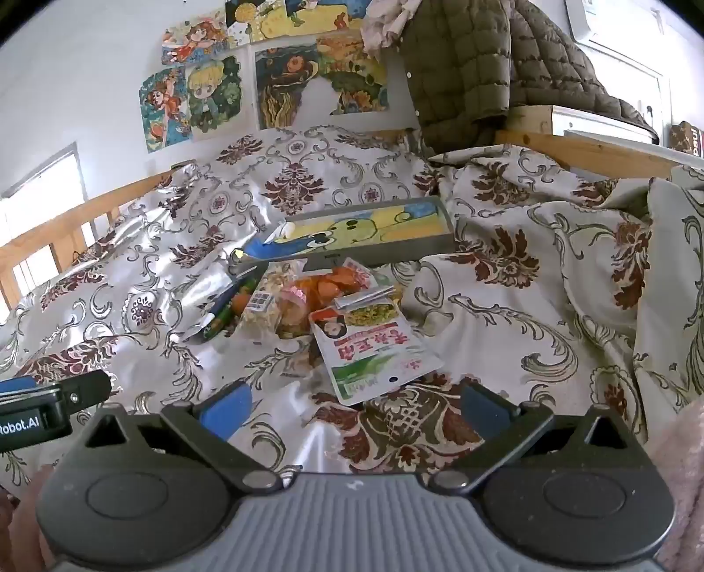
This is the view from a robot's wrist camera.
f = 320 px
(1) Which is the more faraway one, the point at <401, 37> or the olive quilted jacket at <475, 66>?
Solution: point at <401, 37>
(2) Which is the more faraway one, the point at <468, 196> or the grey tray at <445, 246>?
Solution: point at <468, 196>
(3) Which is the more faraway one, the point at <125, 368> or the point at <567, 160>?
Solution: point at <567, 160>
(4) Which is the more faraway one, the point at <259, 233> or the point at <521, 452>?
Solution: point at <259, 233>
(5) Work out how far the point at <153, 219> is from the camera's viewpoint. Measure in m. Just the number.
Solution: 0.686
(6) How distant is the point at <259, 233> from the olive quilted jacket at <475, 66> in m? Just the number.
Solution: 0.701
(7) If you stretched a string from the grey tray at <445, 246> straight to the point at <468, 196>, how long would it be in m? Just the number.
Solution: 0.232
